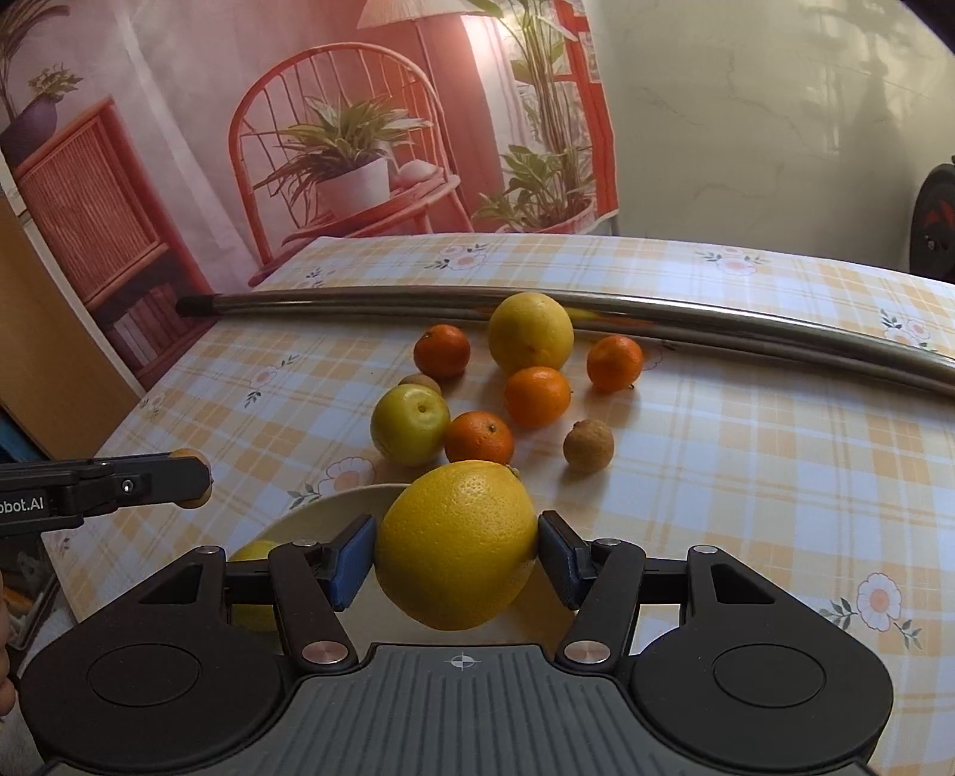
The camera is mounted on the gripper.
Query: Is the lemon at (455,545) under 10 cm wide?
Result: Yes
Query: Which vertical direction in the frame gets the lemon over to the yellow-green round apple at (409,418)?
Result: up
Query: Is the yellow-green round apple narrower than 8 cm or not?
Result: Yes
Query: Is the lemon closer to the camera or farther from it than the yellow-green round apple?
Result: closer
